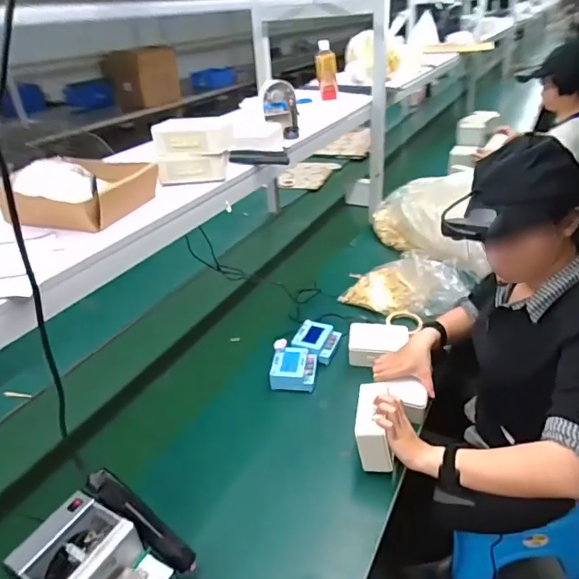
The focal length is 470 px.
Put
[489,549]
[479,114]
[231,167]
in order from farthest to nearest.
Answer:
[479,114] > [489,549] > [231,167]

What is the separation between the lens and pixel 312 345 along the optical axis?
111.6 centimetres

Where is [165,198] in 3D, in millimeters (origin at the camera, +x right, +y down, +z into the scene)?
(-232, -169, 873)

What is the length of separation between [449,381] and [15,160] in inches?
59.84

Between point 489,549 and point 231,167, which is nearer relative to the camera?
point 231,167

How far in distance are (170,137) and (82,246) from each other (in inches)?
12.17

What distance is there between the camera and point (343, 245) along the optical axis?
5.387ft

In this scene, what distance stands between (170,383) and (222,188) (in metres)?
0.48

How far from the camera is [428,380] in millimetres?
960

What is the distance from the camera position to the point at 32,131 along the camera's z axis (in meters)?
1.61

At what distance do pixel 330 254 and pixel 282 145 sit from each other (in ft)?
1.69

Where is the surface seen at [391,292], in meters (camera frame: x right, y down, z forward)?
(0.288, 0.008, 1.316)

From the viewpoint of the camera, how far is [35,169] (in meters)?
0.81

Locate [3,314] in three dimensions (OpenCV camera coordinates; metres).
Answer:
(-0.363, 0.032, 0.593)

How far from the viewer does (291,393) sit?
1.04 metres

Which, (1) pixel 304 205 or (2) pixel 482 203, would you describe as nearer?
(2) pixel 482 203

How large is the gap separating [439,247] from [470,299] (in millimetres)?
387

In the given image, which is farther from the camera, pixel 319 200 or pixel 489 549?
pixel 319 200

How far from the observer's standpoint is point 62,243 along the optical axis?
2.360ft

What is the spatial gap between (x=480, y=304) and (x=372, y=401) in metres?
0.40

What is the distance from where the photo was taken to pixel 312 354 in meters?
1.10

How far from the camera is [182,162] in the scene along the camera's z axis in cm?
93.5

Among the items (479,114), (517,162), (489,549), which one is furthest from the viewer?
(479,114)
